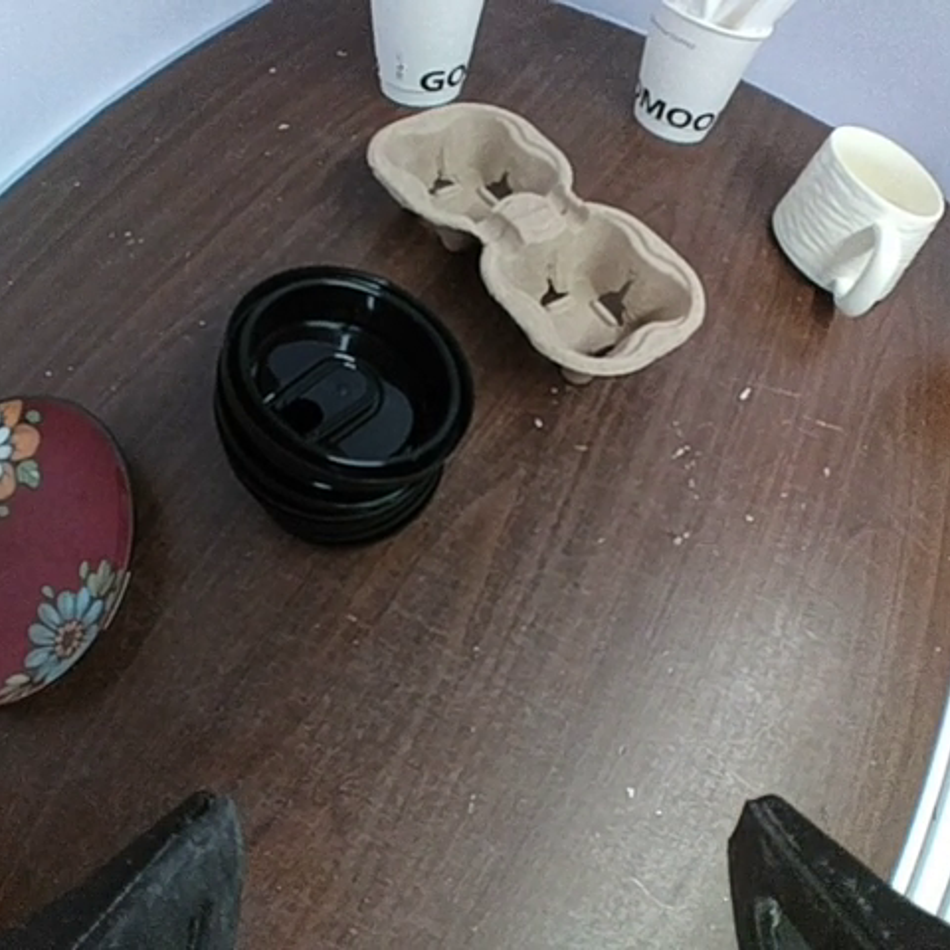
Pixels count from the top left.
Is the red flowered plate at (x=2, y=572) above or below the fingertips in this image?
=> In the image, the red flowered plate at (x=2, y=572) is above the fingertips.
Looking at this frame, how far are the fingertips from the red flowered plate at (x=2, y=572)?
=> Estimated at 28.8 cm.
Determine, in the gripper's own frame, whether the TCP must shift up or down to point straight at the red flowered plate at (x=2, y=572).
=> Shift down.
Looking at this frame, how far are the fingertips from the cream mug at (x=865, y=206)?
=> Estimated at 40.3 cm.
